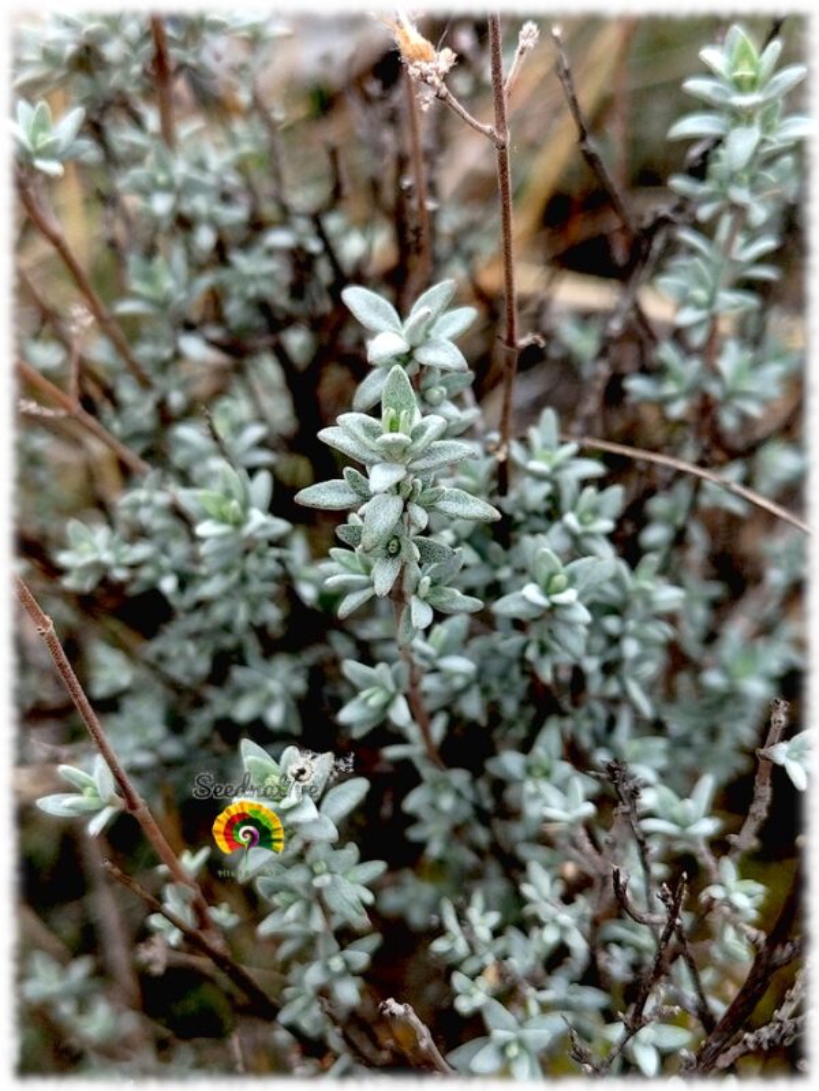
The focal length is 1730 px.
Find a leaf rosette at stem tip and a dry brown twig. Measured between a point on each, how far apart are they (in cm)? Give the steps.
Leaf rosette at stem tip: at (392, 496), depth ≈ 18.0 cm
Dry brown twig: at (430, 89), depth ≈ 18.6 cm
Difference across the image ≈ 4.4 cm
Depth difference = 18.6 - 18.0 = 0.6 cm
Straight-line distance = √(difference across the image² + depth difference²) = √(4.4² + 0.6²) = 4.4 cm
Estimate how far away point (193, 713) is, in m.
0.263
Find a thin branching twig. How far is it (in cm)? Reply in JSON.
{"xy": [108, 751], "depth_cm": 19.3}
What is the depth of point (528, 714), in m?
0.239
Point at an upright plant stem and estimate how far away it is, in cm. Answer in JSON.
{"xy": [505, 245], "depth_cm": 19.4}
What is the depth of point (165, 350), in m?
0.261
